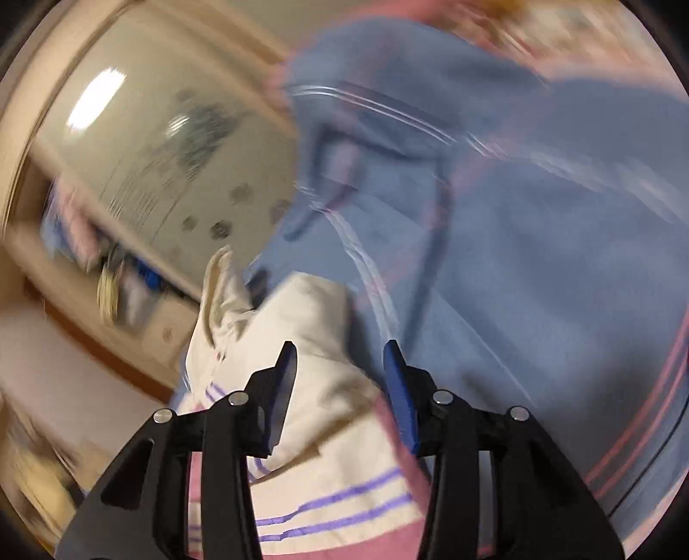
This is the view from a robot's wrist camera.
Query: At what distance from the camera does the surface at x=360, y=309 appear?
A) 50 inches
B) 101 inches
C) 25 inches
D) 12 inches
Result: D
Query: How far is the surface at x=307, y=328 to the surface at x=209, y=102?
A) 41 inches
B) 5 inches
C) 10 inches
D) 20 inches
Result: A
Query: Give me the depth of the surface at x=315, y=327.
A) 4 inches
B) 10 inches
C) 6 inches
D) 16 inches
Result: B
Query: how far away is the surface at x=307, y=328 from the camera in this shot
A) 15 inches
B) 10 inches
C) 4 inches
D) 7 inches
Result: B
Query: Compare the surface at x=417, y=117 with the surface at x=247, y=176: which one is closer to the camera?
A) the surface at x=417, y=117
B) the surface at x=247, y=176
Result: A
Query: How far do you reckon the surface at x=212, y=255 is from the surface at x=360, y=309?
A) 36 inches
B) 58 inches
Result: A
